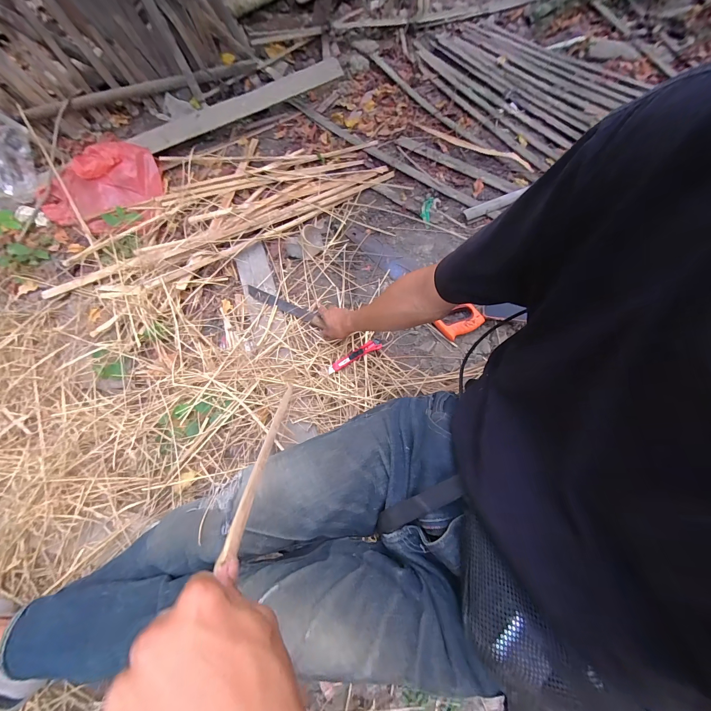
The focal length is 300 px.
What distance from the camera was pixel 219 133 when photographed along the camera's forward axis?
3.619 ft

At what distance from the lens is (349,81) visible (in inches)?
47.99

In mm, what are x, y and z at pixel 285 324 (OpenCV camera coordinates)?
(-194, -86, 839)

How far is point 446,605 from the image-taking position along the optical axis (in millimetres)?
348

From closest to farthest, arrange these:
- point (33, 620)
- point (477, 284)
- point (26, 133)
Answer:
point (477, 284)
point (33, 620)
point (26, 133)

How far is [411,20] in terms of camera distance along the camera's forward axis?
4.293ft

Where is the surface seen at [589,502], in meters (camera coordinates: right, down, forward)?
(0.200, 0.125, 0.256)

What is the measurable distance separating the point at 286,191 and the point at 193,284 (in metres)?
0.438

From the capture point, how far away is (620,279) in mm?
233

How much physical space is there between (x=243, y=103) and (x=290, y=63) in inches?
13.00

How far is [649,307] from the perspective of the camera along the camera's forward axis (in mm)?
216

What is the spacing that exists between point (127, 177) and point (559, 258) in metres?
1.292

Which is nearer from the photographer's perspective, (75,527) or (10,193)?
(75,527)

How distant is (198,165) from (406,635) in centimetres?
138.5

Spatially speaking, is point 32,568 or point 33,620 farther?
point 32,568

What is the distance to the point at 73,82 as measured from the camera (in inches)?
39.59

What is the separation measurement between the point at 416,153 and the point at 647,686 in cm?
127.6

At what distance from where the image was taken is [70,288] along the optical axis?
2.842 feet

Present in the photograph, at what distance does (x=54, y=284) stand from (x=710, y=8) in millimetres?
2704

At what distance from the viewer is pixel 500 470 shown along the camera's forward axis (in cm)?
32.6

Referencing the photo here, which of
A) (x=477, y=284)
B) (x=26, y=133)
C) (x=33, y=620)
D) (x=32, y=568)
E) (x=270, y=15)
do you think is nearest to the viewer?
(x=477, y=284)

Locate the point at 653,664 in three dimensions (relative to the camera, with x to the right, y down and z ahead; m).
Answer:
(0.228, 0.236, 0.229)

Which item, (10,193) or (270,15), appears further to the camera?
(270,15)
